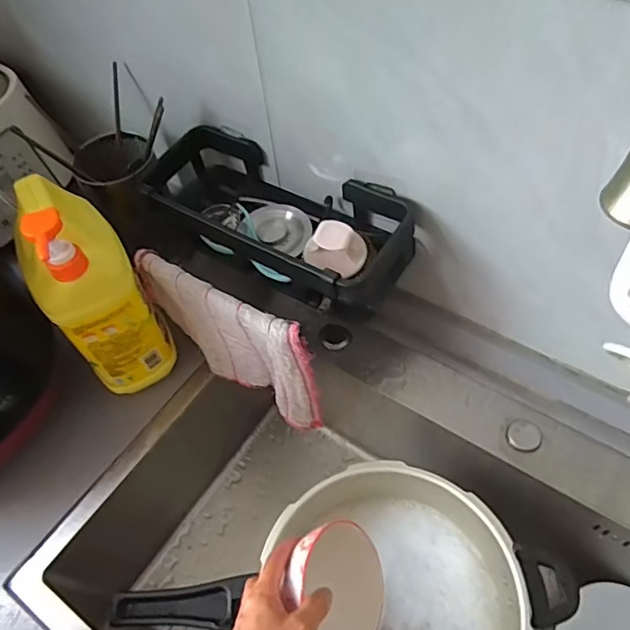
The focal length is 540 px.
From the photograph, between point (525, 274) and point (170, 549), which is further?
point (170, 549)

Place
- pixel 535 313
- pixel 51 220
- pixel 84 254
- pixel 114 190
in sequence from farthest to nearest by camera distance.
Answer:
pixel 114 190 → pixel 535 313 → pixel 84 254 → pixel 51 220

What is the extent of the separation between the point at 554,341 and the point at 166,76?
0.525 m

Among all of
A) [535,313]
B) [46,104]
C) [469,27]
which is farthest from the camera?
[46,104]

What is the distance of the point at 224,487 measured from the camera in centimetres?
75.4

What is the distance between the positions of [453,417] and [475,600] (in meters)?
0.197

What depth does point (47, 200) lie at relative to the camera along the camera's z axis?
503 mm

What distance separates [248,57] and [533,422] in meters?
0.478

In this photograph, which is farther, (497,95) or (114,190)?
(114,190)

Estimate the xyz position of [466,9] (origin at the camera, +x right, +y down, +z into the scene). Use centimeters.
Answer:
(10.5, -21.1, 37.1)

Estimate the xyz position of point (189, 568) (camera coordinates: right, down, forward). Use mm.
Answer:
(-165, 333, 707)

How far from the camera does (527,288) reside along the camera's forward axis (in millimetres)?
530

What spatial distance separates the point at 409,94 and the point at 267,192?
25.1 cm

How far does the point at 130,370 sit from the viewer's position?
0.582 meters

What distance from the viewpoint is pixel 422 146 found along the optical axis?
487 mm

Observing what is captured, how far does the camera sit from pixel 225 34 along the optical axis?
0.522 meters

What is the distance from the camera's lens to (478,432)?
1.943ft

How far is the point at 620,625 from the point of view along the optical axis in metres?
0.577

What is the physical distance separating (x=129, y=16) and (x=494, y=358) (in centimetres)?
56.3

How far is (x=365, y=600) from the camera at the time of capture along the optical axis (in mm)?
490

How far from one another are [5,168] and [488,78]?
631 mm

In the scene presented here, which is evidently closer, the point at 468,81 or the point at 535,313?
the point at 468,81

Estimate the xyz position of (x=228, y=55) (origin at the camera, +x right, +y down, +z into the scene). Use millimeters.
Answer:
(-88, -263, 544)
